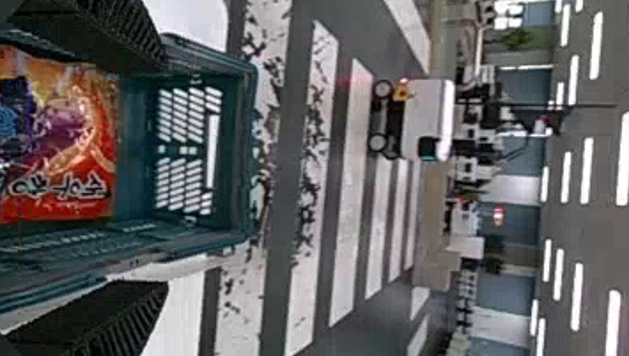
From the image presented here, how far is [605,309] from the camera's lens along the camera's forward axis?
5501 millimetres

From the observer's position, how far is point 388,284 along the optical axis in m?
4.860

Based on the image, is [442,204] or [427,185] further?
[442,204]

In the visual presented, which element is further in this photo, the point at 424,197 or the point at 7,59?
the point at 424,197

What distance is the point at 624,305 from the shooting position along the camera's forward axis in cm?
475.4

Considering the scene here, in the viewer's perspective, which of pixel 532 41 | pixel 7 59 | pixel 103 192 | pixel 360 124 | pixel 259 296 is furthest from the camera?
pixel 532 41

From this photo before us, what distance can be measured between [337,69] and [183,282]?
2562 millimetres

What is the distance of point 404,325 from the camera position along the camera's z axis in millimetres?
5999

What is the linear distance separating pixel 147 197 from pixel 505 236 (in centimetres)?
1445.5

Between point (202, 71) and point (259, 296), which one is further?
point (259, 296)

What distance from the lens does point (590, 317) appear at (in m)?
6.107

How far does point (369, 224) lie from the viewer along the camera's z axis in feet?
12.955

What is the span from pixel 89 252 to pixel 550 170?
13.251 meters

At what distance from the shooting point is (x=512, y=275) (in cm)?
1295.7

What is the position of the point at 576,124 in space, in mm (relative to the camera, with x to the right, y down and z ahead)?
(5763, -1174, 8463)

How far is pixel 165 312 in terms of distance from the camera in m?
0.554

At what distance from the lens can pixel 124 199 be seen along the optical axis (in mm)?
471

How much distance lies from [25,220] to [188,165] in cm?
17.5

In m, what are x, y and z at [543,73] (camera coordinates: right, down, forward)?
(7.664, -3.517, 12.900)

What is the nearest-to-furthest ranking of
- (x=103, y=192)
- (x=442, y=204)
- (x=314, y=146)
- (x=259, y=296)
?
1. (x=103, y=192)
2. (x=259, y=296)
3. (x=314, y=146)
4. (x=442, y=204)

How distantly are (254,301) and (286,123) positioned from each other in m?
1.043

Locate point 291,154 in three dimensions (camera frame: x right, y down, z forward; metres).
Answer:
(-0.142, -0.144, 2.381)

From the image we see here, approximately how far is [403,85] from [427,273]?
150.58 inches
